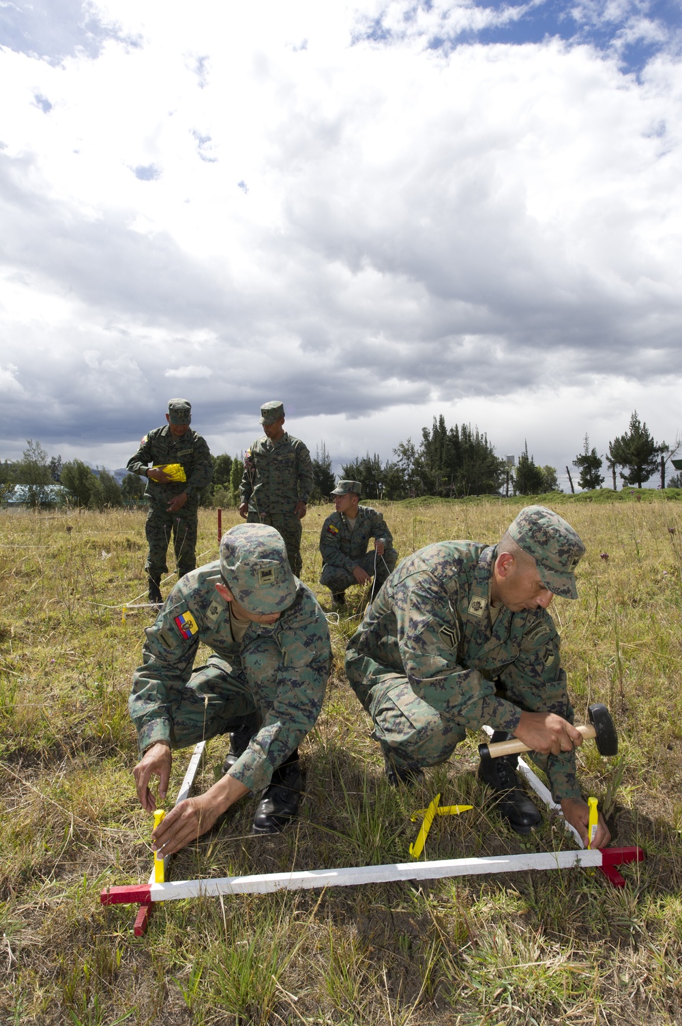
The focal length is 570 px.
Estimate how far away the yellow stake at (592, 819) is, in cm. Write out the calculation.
Edge pixels: (592, 796), (592, 847)
True span: about 21.4 cm
Span in the image = 847 - 796 = 51 px
Depth = focal length * true span / span in the image = 570 * 21.4 / 51 = 239.2 cm
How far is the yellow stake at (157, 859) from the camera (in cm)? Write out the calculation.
Edge pixels: (159, 809), (159, 883)
True span: about 29.0 cm
Span in the image = 883 - 809 = 74 px
Depth = focal length * true span / span in the image = 570 * 29.0 / 74 = 223.4 cm
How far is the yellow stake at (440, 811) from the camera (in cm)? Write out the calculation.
Edge pixels: (412, 858), (470, 804)
True span: about 35.2 cm
Span in the image = sqrt((470 - 412)^2 + (858 - 804)^2) = 79 px
Depth = focal length * true span / span in the image = 570 * 35.2 / 79 = 254.0 cm
